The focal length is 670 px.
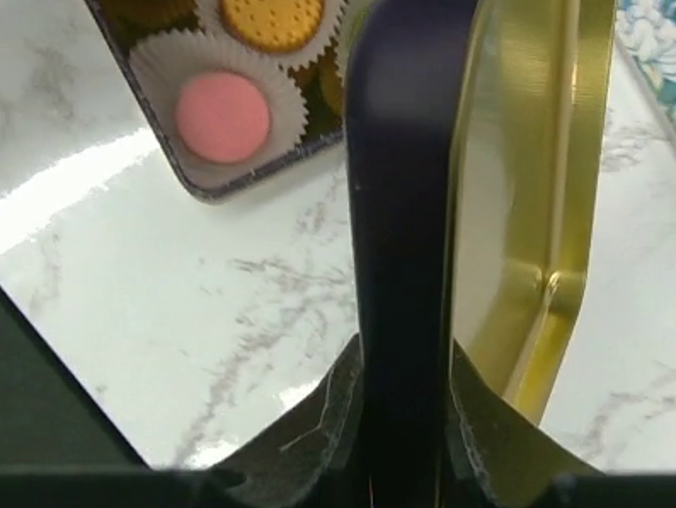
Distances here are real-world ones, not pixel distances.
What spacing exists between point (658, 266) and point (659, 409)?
8.7 centimetres

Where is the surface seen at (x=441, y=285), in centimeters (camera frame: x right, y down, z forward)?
(1.3, 0.4, 8.3)

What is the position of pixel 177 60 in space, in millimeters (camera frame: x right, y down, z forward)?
(-73, -89, 316)

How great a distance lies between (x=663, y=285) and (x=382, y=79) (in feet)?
1.20

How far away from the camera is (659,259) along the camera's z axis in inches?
15.11

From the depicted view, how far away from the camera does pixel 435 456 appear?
3.89 inches

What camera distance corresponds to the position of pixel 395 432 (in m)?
0.10

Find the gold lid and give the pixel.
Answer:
(545, 140)

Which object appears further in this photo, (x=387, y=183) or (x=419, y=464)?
(x=419, y=464)

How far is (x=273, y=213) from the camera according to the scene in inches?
13.75

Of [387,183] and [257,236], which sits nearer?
[387,183]

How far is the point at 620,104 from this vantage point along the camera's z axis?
0.38 metres

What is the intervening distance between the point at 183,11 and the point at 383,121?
271mm

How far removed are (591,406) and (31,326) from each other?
0.30m

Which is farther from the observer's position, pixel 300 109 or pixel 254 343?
pixel 254 343

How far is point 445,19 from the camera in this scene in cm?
7.7

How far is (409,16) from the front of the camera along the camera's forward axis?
0.258ft

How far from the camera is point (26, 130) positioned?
33.2 centimetres
